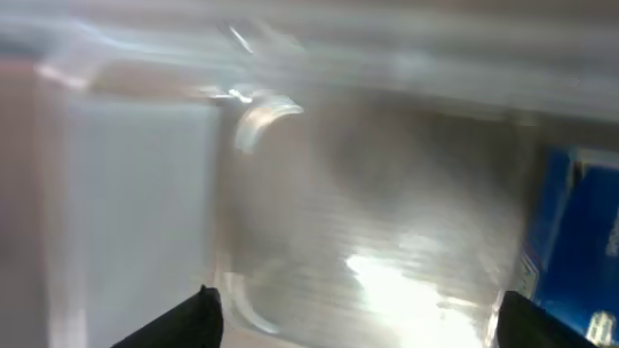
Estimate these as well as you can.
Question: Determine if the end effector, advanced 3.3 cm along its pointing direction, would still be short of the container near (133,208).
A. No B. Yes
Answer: B.

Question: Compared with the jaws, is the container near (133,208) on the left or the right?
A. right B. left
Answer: B.

